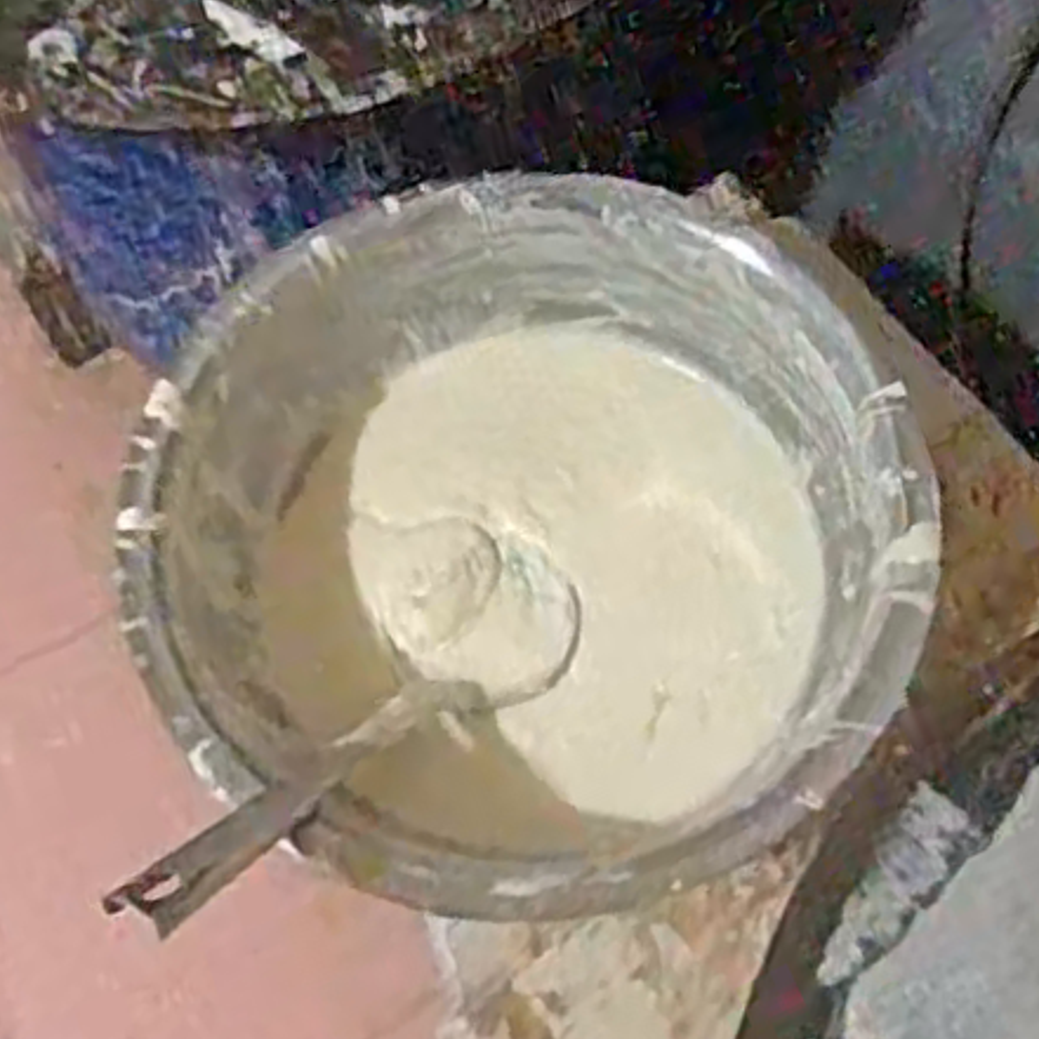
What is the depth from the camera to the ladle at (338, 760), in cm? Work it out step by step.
Edges: (489, 531), (157, 938)
Real size across the line of sight: about 26.1 cm
Size in the image = sqrt((489 - 157)^2 + (938 - 531)^2) = 525 px
Focal length: about 1350 px
Depth = focal length * real size / size in the image = 1350 * 26.1 / 525 = 67.1 cm
